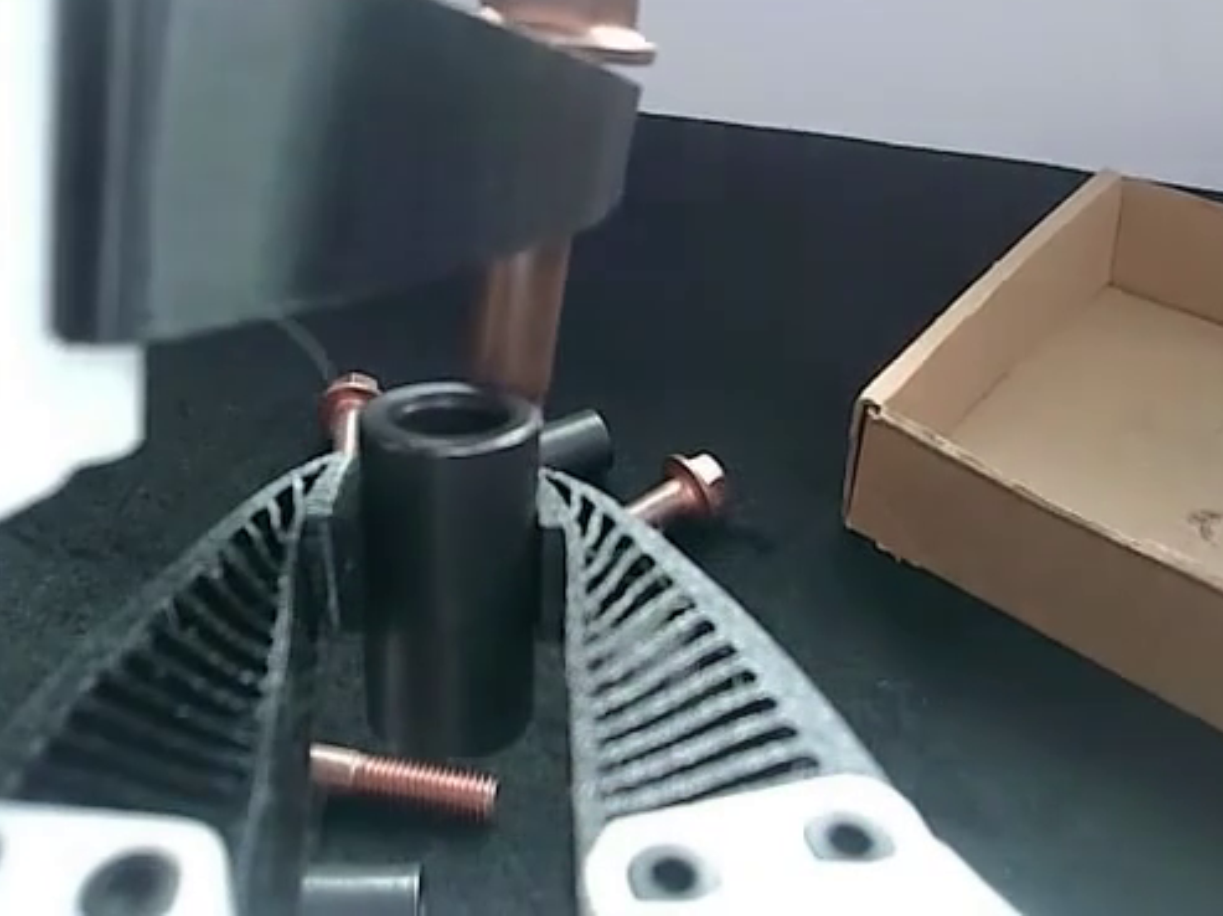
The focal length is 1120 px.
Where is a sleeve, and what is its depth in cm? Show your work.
Pixel: (442, 572)
Endpoints: (444, 761), (451, 383)
Span in pixels = sqrt((451 - 444)^2 + (761 - 383)^2) = 378 px
Actual span: about 4.1 cm
Depth = focal length * actual span / span in pixels = 1120 * 4.1 / 378 = 12.1 cm
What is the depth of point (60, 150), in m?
0.069
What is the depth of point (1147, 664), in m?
0.234
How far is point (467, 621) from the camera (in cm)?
11.8
